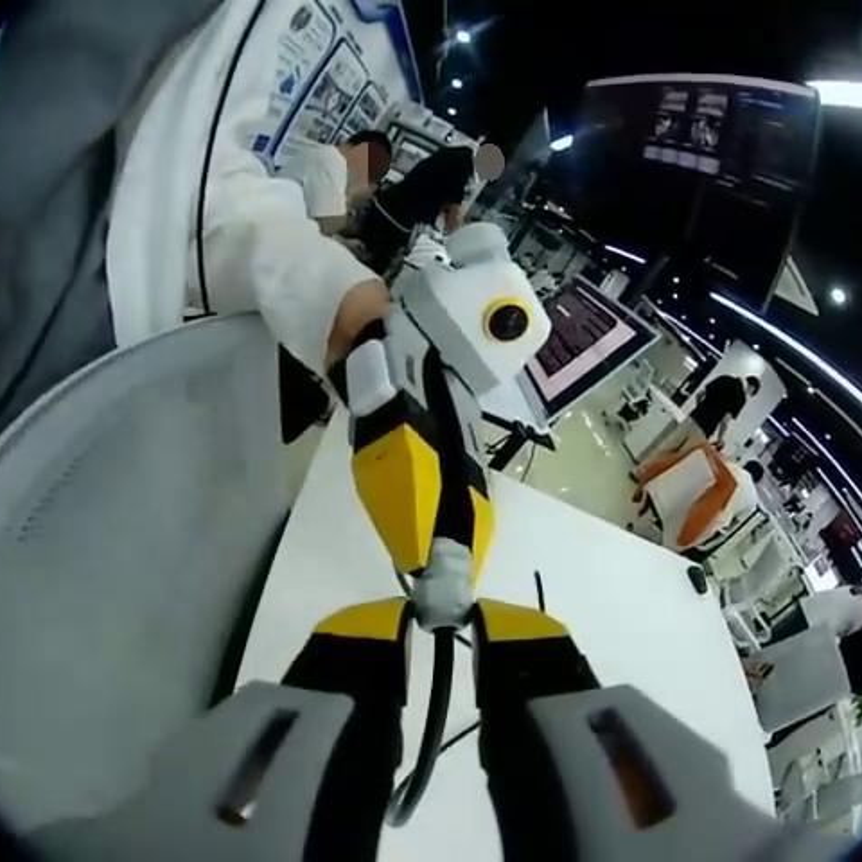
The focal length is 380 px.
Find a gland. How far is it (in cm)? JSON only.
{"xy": [444, 584], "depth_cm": 11.4}
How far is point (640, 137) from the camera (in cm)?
46.8
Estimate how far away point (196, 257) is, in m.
0.20
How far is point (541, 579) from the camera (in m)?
0.56
